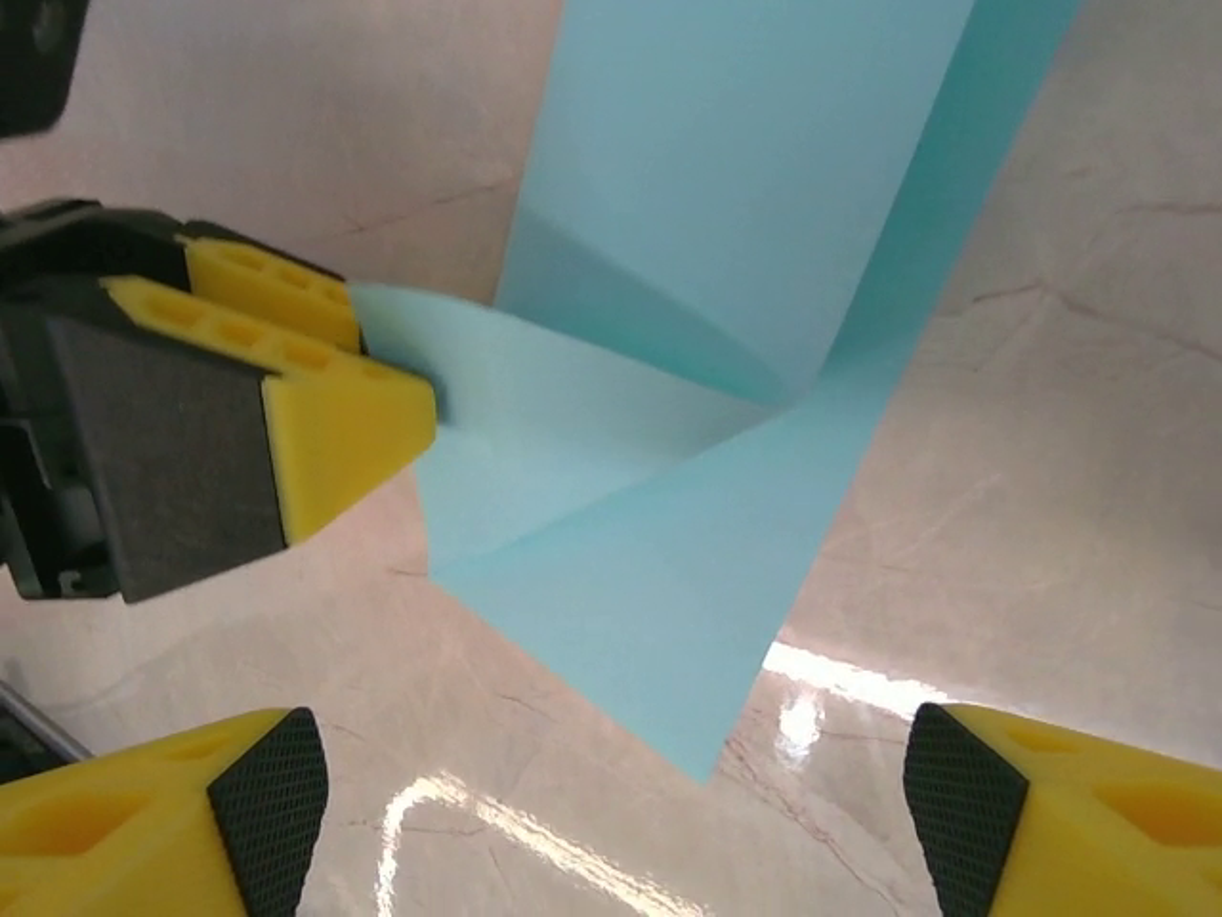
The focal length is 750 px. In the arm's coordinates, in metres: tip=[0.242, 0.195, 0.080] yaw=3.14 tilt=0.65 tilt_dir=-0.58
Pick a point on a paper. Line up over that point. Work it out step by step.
Paper: pixel (634, 543)
Going straight down, the gripper lands at: (802, 594)
Error right in the image: about -0.040 m
Error up in the image: about 0.006 m
Image right, in the arm's axes = (cos(yaw), sin(yaw)) = (cos(3.14), sin(3.14)) = (-1.000, 0.002)
Image up, in the arm's axes = (-sin(yaw), cos(yaw)) = (-0.002, -1.000)
Move = error right * image right + error up * image up = -0.040 * (-1.000, 0.002) + 0.006 * (-0.002, -1.000) = (0.040, -0.006) m
Target = tip + move = (0.242, 0.195) + (0.040, -0.006) = (0.282, 0.189) m
Length of the move = sqrt(0.040^2 + (-0.006)^2) = 0.040 m
Lined up before moving (within 0.02 m)? 0.040 >= 0.02, so no
